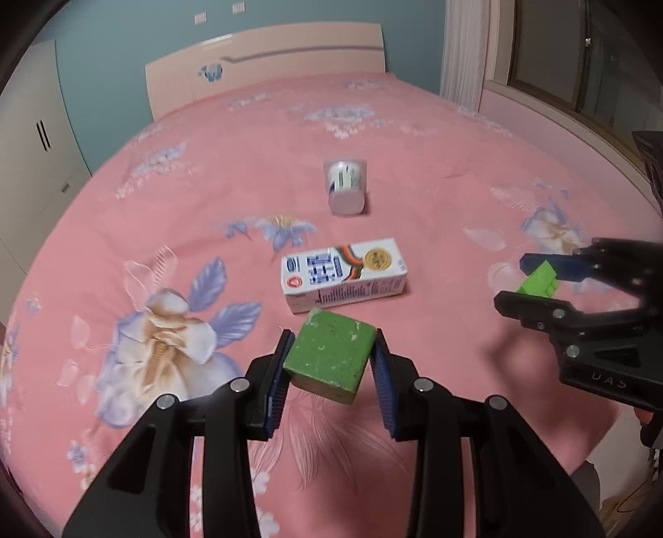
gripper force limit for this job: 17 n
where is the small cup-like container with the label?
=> it's lying on the pink floral bedspread, just behind the white carton.
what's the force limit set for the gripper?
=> 17 n
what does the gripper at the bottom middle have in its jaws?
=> a green block
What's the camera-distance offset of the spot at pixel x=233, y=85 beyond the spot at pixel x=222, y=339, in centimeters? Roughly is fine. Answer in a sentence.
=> It's 108 centimeters deeper.
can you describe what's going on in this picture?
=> a black gripper holds a green block over a bed with a pink floral cover, with a carton and a small container lying on it and another black gripper off to the right.
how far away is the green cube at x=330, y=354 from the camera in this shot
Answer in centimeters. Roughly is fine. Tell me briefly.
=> Roughly 9 centimeters from the viewpoint.
